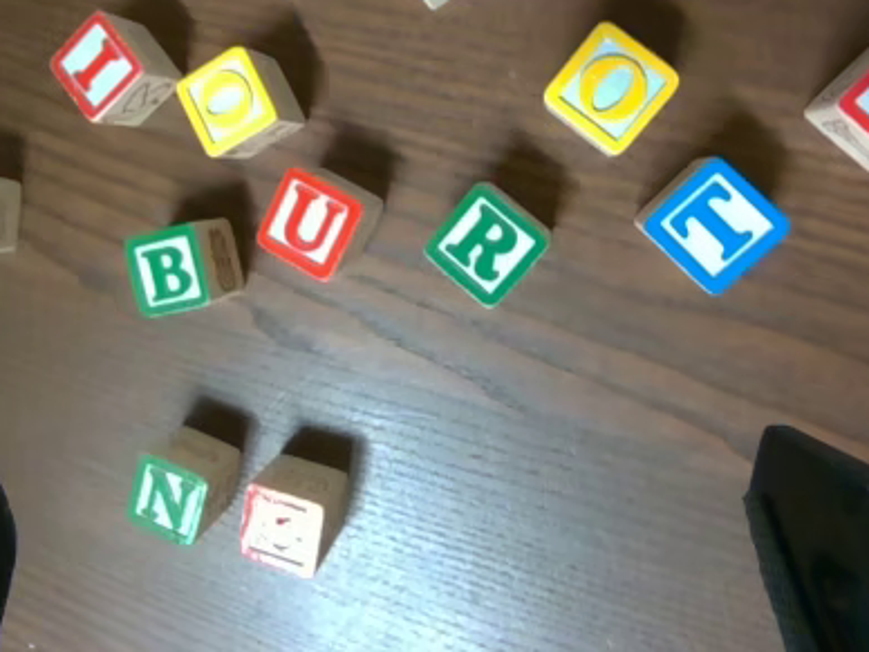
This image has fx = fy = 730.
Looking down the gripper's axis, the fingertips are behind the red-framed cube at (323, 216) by 0.155 m.
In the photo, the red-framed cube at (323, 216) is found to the left of the gripper.
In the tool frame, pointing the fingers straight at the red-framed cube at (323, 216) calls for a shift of 0.012 m left and 0.022 m down.
